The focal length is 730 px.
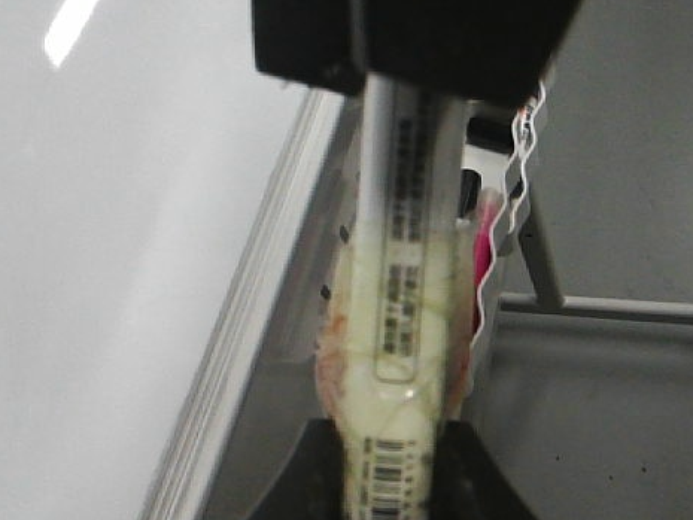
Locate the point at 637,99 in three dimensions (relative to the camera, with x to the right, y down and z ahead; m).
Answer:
(0.512, -0.284, 1.277)

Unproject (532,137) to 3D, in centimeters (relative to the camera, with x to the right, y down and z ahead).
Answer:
(12.6, -8.3, 49.2)

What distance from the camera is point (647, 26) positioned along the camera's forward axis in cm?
137.7

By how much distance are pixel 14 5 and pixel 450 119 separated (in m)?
0.210

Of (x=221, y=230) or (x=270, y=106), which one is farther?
(x=270, y=106)

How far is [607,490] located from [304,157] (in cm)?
84.1

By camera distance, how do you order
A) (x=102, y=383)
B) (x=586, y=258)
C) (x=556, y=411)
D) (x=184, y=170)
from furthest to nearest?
(x=586, y=258) > (x=556, y=411) > (x=184, y=170) > (x=102, y=383)

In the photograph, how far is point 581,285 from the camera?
1133 mm

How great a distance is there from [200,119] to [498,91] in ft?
0.709

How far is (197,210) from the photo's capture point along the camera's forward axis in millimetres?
273

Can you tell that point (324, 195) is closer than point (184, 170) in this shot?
No

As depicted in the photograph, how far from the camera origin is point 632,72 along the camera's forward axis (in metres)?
1.311

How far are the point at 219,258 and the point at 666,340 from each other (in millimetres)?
941

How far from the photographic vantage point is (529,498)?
3.295 ft

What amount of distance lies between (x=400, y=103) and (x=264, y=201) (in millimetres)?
202

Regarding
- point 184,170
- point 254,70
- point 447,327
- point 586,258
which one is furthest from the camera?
point 586,258

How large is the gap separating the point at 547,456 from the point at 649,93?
0.674 metres

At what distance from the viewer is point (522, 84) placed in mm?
80

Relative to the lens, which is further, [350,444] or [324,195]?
[324,195]

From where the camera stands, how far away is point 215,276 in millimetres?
272

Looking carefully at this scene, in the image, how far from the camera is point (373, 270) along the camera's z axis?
98 millimetres

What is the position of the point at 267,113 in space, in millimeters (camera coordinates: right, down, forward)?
(-32, -59, 301)

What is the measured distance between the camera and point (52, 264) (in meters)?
0.240
